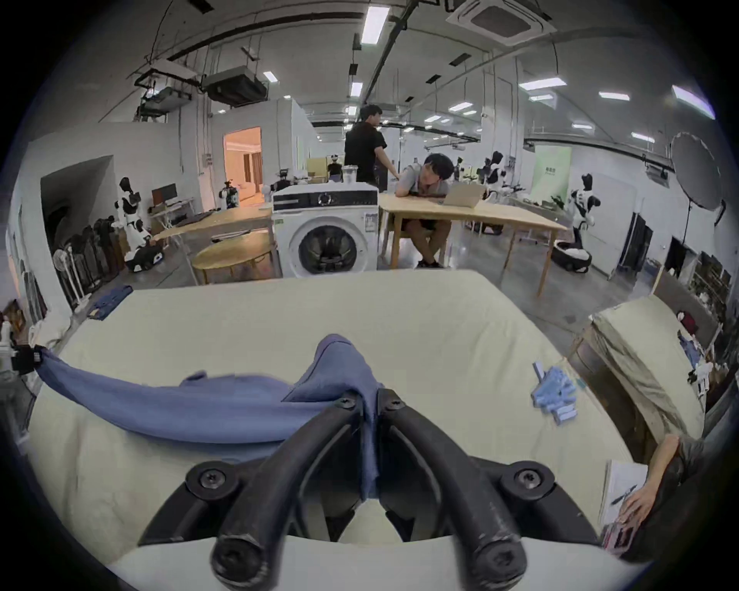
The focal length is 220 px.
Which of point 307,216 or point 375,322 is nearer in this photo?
point 375,322

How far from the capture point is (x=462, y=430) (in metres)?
0.32

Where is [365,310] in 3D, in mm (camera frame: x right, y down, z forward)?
(-13, 43, 632)

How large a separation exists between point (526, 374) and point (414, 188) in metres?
1.57

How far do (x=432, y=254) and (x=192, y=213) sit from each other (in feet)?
18.78

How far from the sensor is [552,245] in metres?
1.52

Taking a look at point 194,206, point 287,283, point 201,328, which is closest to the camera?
point 201,328

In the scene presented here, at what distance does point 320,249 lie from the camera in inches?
50.76

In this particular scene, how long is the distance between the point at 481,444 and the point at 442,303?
0.45 meters

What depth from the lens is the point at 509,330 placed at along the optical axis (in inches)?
21.70

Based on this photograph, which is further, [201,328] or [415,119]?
[415,119]

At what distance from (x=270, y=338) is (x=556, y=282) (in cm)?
301.8

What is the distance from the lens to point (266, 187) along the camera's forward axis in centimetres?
219.6

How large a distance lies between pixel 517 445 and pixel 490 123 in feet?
22.64

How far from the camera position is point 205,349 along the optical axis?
0.46 metres

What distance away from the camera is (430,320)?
23.33 inches

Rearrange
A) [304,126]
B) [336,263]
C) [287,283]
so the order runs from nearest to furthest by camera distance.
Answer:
[287,283]
[336,263]
[304,126]

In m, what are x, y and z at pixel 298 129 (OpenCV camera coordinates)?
(-2.027, -4.705, 4.849)

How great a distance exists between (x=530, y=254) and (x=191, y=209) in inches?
285.31

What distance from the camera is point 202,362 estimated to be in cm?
42.1

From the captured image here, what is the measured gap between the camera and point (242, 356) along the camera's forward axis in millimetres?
456

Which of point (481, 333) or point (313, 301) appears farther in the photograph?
point (313, 301)

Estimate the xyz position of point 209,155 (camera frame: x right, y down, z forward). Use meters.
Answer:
(-4.215, -3.698, 3.977)
